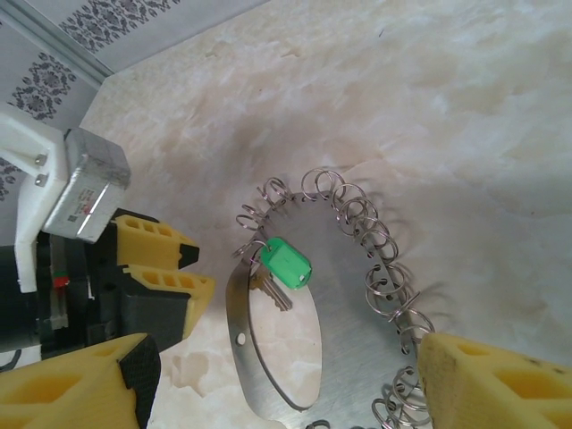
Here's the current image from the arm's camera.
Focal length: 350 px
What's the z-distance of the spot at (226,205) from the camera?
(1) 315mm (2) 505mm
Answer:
1
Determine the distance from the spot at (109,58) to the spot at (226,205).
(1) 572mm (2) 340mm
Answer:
1
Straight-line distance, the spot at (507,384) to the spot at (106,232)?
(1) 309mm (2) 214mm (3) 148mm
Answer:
2
